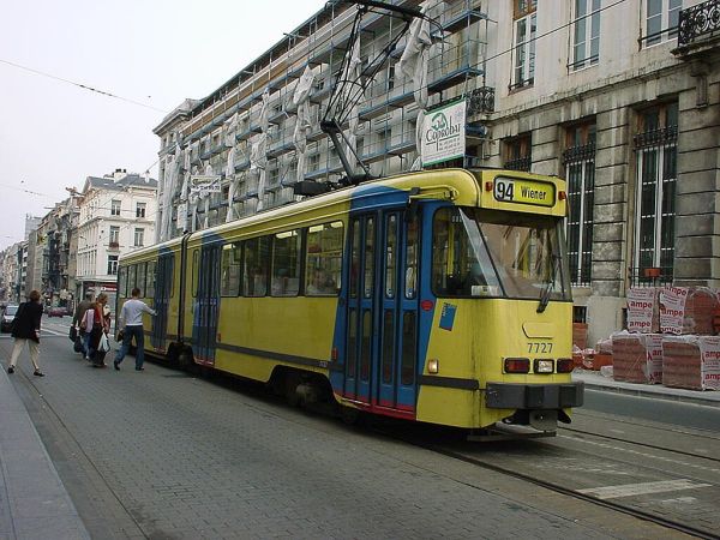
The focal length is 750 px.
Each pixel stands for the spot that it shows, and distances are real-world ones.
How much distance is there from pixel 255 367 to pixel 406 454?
4.69 m

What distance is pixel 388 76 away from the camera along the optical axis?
3372cm

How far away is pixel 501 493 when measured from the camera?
6508 millimetres

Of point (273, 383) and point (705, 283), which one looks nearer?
point (273, 383)

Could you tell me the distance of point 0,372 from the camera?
570 inches

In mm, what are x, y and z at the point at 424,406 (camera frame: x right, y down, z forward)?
(703, 1491, 8227)

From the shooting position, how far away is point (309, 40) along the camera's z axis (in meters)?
39.4

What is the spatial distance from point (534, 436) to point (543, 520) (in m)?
3.11

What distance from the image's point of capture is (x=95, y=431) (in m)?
9.09

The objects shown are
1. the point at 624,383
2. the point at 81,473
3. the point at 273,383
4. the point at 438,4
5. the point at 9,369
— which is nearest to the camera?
the point at 81,473

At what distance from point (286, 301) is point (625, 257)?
1479cm

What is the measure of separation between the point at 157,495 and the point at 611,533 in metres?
3.61

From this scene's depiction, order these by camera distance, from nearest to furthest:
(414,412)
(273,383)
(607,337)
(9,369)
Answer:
1. (414,412)
2. (273,383)
3. (9,369)
4. (607,337)

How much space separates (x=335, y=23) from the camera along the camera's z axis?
37.4 meters

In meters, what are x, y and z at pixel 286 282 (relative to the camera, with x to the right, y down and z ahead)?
(-1.12, 0.19, 11.37)

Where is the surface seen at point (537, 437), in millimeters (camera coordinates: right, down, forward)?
(2095, 1982, 8898)

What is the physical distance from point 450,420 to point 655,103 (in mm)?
17690

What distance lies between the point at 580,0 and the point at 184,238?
52.6ft

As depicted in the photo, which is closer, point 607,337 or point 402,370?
point 402,370

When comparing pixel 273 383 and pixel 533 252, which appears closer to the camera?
pixel 533 252

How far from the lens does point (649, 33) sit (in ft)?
73.7

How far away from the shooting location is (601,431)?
10.4 metres

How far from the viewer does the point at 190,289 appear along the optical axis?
16.0 m
